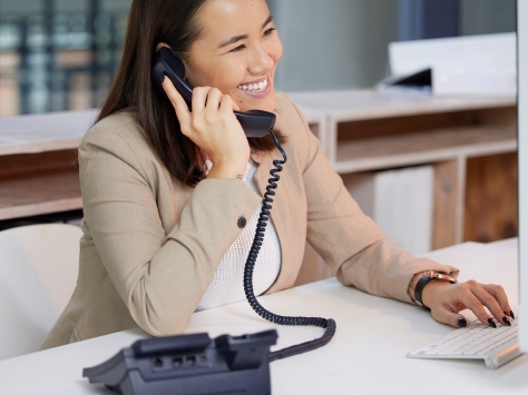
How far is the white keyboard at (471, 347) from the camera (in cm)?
187.0
